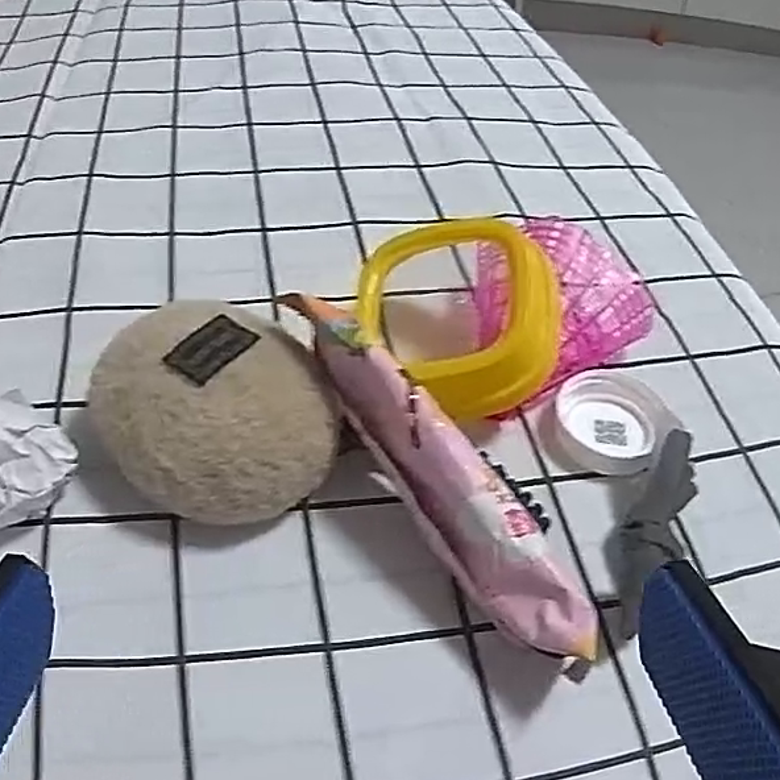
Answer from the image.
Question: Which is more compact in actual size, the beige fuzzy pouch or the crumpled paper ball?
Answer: crumpled paper ball

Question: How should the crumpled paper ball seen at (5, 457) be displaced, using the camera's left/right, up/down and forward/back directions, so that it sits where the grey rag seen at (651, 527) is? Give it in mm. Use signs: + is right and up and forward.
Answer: [+186, -21, +5]

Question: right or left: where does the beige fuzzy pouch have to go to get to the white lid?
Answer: right

